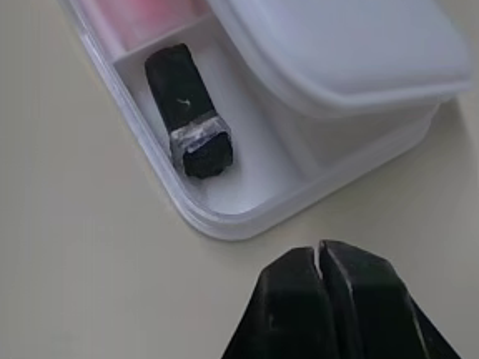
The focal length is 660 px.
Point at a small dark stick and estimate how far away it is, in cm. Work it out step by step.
Pixel: (190, 108)
Endpoints: (170, 48), (210, 176)
Apparent size = √((210 - 170)² + (176 - 48)²) = 134 px
Physical size ≈ 4.0 cm
Distance = focal length · physical size / apparent size = 660 · 4.0 / 134 = 19.7 cm
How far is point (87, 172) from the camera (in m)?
0.196
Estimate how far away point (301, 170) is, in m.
0.195
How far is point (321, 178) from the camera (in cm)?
19.3
